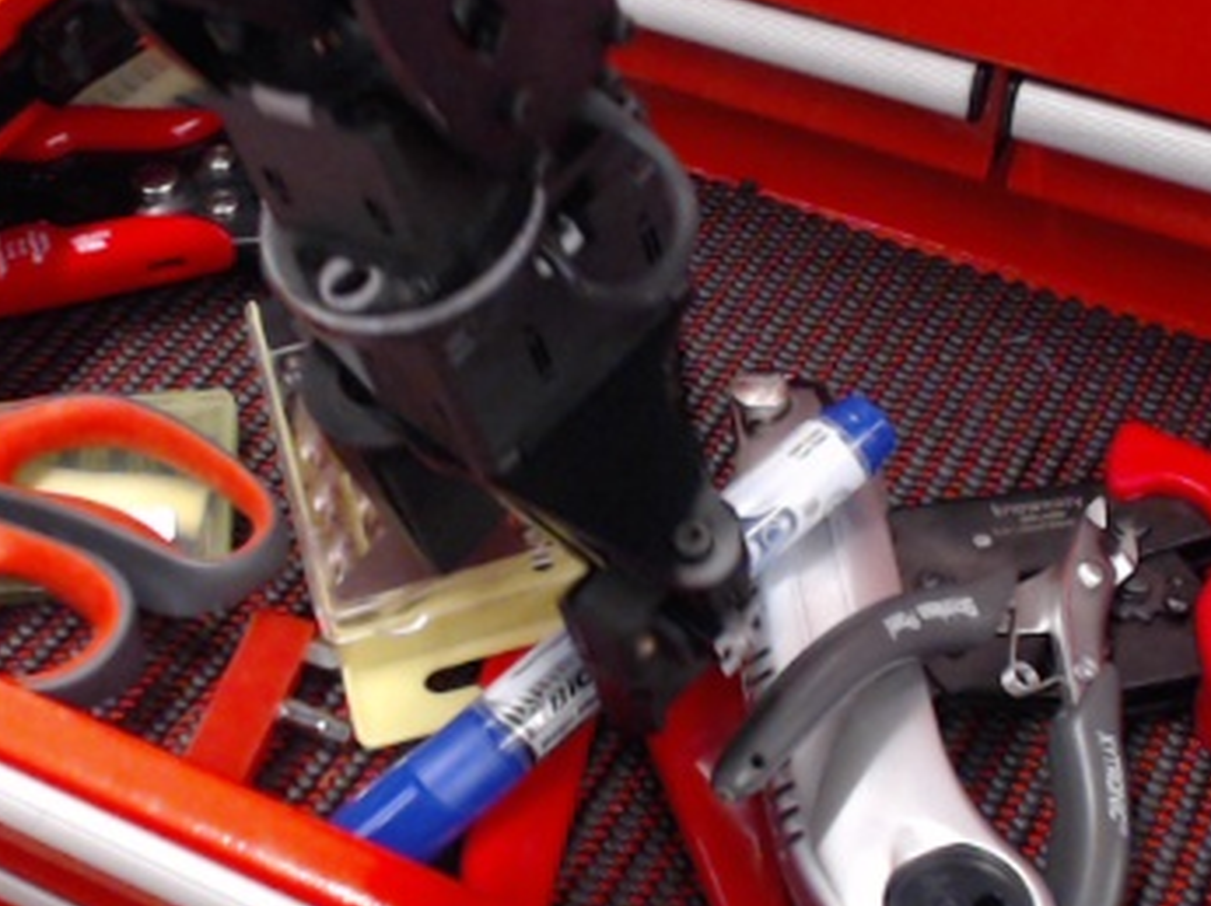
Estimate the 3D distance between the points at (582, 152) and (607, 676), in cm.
9.0
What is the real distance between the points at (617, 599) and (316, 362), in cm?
7.0
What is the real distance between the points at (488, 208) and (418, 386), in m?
0.035
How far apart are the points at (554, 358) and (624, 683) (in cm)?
5.4
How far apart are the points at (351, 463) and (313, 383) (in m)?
0.023
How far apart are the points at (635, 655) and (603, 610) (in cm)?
0.9
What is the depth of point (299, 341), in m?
0.354
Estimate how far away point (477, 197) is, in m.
0.275
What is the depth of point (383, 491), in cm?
37.4
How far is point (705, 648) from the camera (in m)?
0.317
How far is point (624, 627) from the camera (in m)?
0.315
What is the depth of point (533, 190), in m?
0.271
